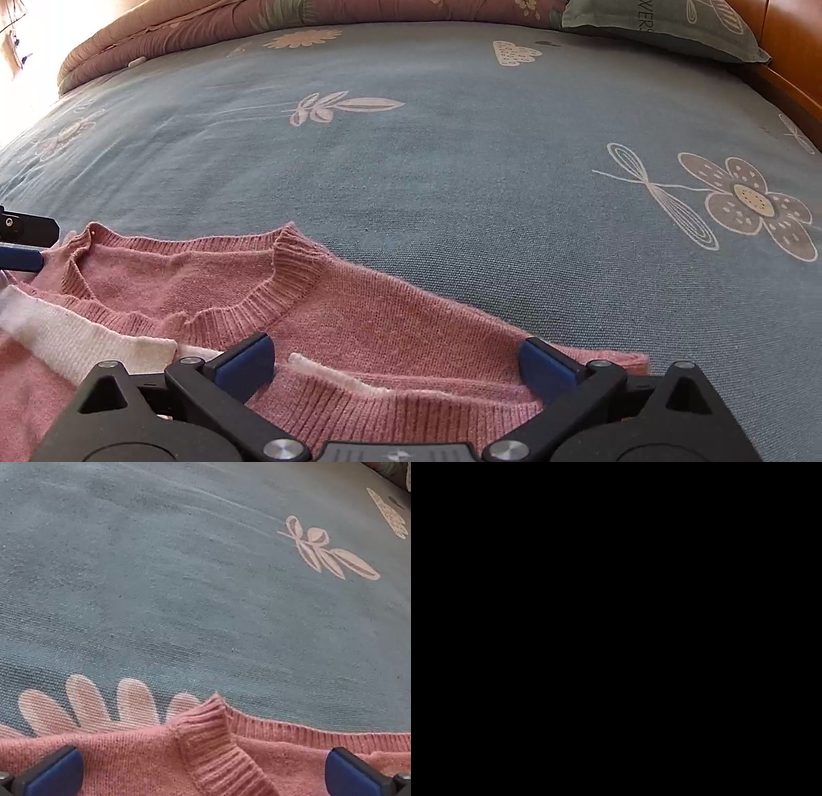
<question>Please compute the straight-line distance between the surface at (159, 490) and the surface at (218, 779). Report lengths in cm.</question>
<answer>roughly 23.8 cm</answer>
<question>Which one's nearer, the surface at (248, 464) or the surface at (218, 779)?</question>
<answer>the surface at (218, 779)</answer>
<question>How far from the camera would you say the surface at (141, 584) is in cm?</question>
<answer>roughly 24.3 cm</answer>
<question>Depth estimate for the surface at (80, 480), please. Report lengths in cm.</question>
<answer>roughly 28.0 cm</answer>
<question>Going by depth from the camera, is the surface at (130, 758) the nearer one relative to the surface at (159, 490)?</question>
<answer>yes</answer>
<question>How far from the camera would you say the surface at (224, 506) is in cm?</question>
<answer>roughly 34.5 cm</answer>
